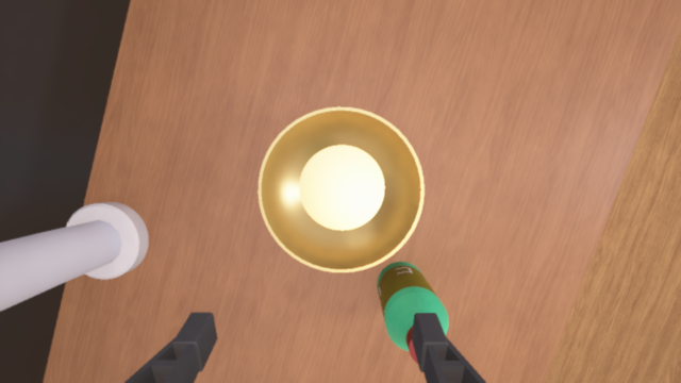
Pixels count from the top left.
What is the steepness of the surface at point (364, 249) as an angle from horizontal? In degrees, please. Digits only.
56
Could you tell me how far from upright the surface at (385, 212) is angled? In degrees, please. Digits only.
51
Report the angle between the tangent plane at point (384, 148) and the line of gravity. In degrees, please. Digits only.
43
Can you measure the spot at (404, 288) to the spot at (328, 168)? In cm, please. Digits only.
15
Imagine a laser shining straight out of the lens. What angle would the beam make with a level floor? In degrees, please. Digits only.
85
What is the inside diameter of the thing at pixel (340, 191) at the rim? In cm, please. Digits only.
16
